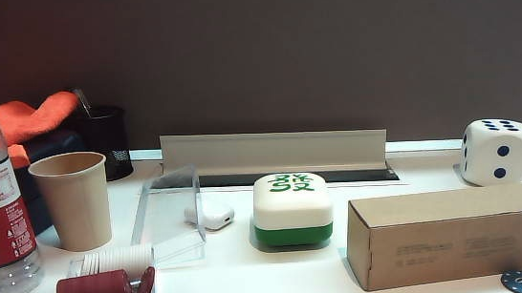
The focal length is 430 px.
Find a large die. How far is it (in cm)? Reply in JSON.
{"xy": [496, 146], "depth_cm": 59.8}
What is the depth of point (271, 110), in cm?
72.2
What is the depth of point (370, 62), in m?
0.695
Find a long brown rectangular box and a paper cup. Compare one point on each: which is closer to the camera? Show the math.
Long brown rectangular box: pixel (407, 240), depth ≈ 39.0 cm
Paper cup: pixel (70, 179), depth ≈ 44.2 cm
Comparison: 39.0 < 44.2
Closer: long brown rectangular box
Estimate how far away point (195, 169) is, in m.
0.681
